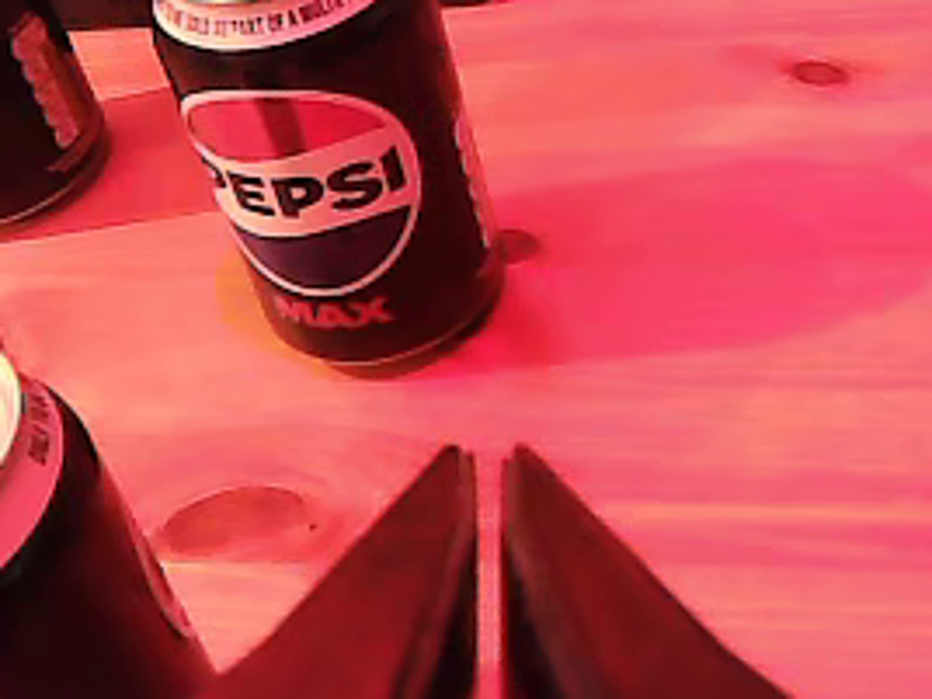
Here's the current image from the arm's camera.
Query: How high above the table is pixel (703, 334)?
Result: 0 millimetres
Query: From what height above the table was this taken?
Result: 288 millimetres
